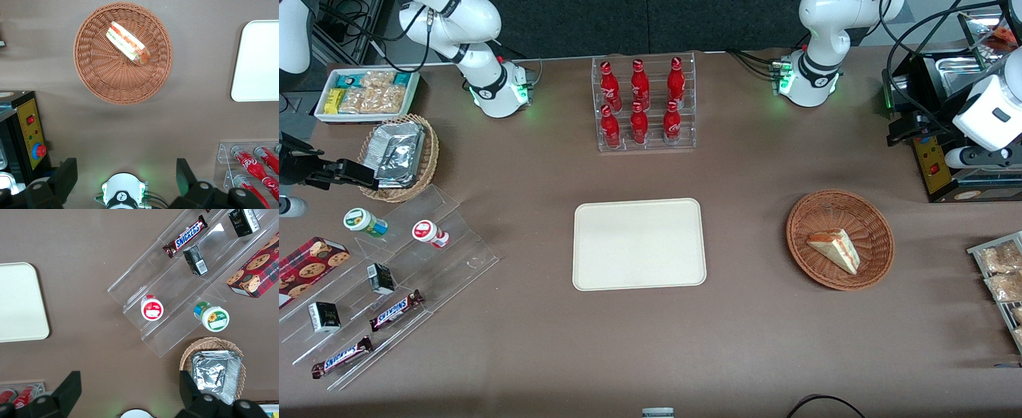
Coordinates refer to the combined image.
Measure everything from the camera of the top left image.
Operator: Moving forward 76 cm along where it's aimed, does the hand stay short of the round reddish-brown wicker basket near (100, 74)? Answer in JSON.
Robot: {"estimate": false}
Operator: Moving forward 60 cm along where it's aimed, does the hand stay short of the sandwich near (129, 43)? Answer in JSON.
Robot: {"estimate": false}
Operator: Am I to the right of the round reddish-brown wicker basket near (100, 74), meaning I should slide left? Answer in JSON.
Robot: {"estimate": true}
